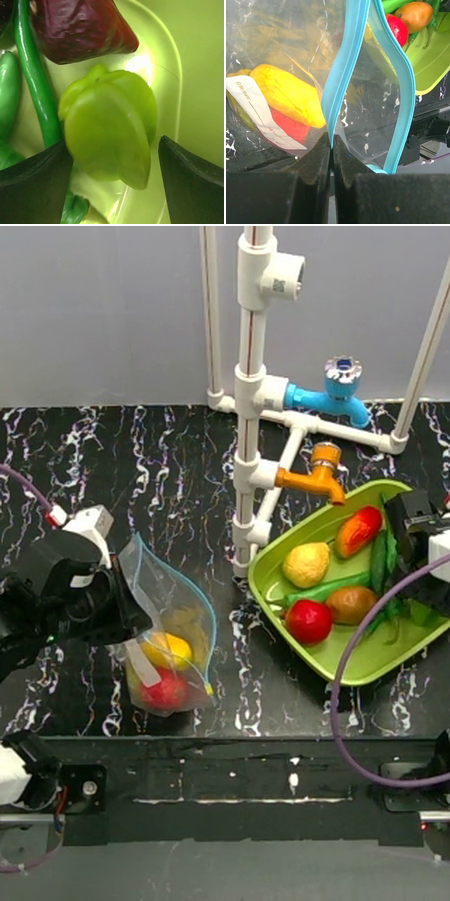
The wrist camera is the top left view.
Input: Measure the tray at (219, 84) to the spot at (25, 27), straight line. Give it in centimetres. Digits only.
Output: 11.0
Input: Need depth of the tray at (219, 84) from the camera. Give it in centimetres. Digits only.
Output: 10.6
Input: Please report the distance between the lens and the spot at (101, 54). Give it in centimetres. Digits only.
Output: 11.4
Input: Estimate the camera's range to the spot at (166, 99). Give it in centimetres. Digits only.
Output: 15.4
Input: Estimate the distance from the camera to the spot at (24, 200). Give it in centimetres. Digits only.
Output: 7.2
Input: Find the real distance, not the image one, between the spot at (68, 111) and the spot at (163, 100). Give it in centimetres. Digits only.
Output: 7.8
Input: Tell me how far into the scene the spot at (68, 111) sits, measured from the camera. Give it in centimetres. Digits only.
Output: 11.3
